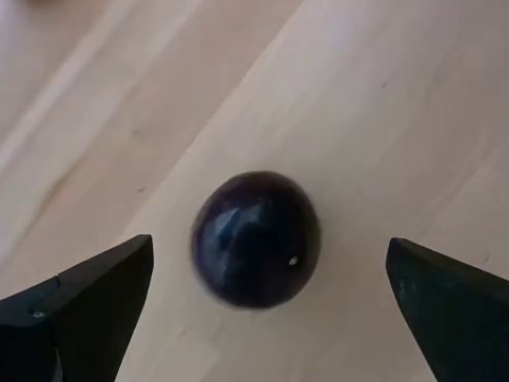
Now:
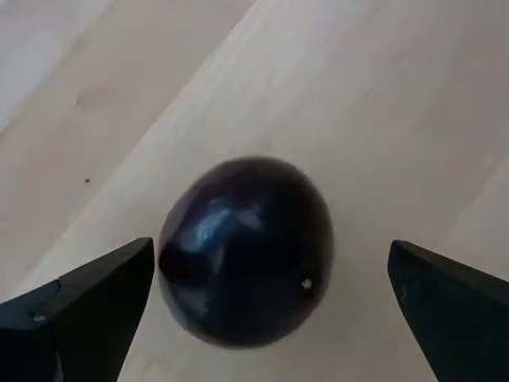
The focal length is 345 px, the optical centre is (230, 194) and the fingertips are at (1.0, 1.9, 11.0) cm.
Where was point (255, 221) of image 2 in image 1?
[256, 219]
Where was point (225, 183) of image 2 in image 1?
[232, 193]
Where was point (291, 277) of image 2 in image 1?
[281, 256]
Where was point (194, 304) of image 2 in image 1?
[216, 279]
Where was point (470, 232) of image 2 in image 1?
[452, 221]
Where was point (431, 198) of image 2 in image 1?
[416, 193]
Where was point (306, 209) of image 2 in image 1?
[295, 209]
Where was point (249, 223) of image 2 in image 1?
[251, 220]
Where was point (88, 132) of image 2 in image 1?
[141, 155]
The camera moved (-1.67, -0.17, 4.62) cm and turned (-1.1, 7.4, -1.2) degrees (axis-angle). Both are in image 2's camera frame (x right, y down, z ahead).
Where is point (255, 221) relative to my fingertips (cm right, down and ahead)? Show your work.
Same point in image 1: (256, 219)
Lens distortion: small
Without the rotation = (256, 219) rotated by (1.1, -7.4, 1.2) degrees = (211, 212)
Shift in x = 211 - 255 = -44 px
Pixels from centre = 211 - 230 = -19 px
Depth = (focal length * move right - pixels from centre * move ahead) / shift = (345 * (-1.67) - (-19) * 4.62) / (-44) = (-576.15 - (-87.78)) / (-44) = -488.37 / (-44) = 11.1 cm
Right of the camera = (x - centre x) * depth / focal length = (255 - 230) * 11.1 / 345 = 0.8 cm
Down from the camera = (y - centre y) * depth / focal length = (221 - 194) * 11.1 / 345 = 0.9 cm
Offset = (right, down, depth) - fingertips = (0.8, 0.9, 11.1) - (1.0, 1.9, 11.0) = (-0.2, -1.0, 0.1) cm
Between the fingers? yes
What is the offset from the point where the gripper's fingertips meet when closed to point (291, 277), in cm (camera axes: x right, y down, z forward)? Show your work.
Same point in image 1: (281, 256)
Lens distortion: small
Without the rotation = (281, 256) rotated by (1.1, -7.4, 1.2) degrees = (235, 249)
Shift in x = 235 - 291 = -56 px
Pixels from centre = 235 - 230 = 5 px
Depth = (focal length * move right - pixels from centre * move ahead) / shift = (345 * (-1.67) - 5 * 4.62) / (-56) = (-576.15 - 23.1) / (-56) = -599.25 / (-56) = 10.7 cm
Right of the camera = (x - centre x) * depth / focal length = (291 - 230) * 10.7 / 345 = 1.9 cm
Down from the camera = (y - centre y) * depth / focal length = (277 - 194) * 10.7 / 345 = 2.6 cm
Offset = (right, down, depth) - fingertips = (1.9, 2.6, 10.7) - (1.0, 1.9, 11.0) = (0.9, 0.7, -0.3) cm
Between the fingers? yes
